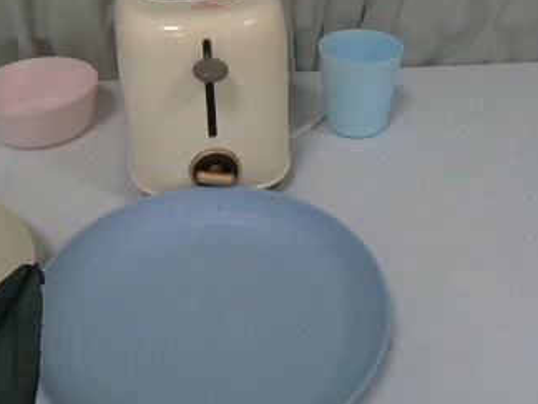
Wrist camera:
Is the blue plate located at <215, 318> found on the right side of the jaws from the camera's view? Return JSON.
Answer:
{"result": false}
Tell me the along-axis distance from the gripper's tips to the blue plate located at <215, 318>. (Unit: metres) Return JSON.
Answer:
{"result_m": 0.232}
